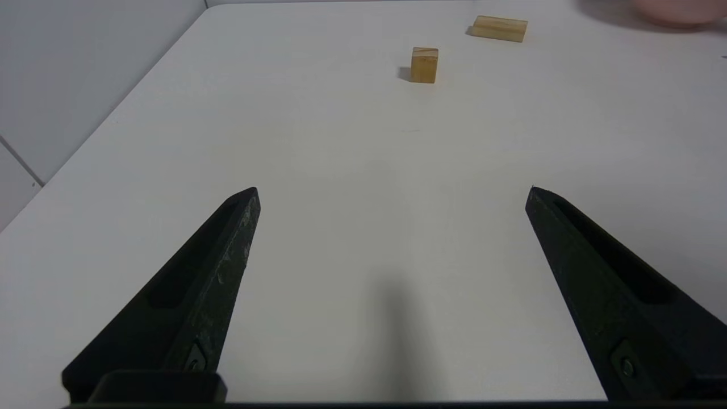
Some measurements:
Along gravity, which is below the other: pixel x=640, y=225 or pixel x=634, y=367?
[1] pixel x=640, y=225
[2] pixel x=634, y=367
[1] pixel x=640, y=225
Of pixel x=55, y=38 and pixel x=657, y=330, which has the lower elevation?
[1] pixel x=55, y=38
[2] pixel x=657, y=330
[1] pixel x=55, y=38
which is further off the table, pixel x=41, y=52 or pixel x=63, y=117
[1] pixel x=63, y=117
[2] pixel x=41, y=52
[2] pixel x=41, y=52
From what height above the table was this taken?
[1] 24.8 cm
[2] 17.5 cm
[2] 17.5 cm
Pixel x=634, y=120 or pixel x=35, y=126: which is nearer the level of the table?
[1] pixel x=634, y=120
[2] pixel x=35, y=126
[1] pixel x=634, y=120
